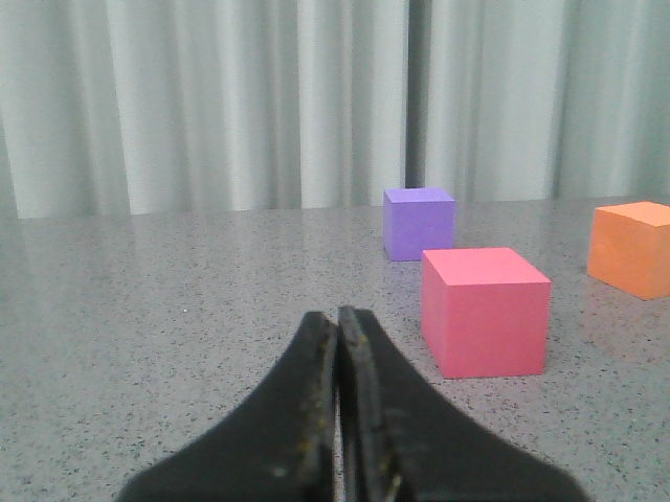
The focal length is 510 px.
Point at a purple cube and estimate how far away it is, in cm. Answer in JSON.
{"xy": [420, 214], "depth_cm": 49.5}
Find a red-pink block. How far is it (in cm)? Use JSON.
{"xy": [485, 297], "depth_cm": 29.4}
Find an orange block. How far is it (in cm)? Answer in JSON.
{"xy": [629, 256], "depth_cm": 42.1}
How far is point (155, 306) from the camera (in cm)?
41.4
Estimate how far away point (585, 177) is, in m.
0.770
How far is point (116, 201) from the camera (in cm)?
72.8
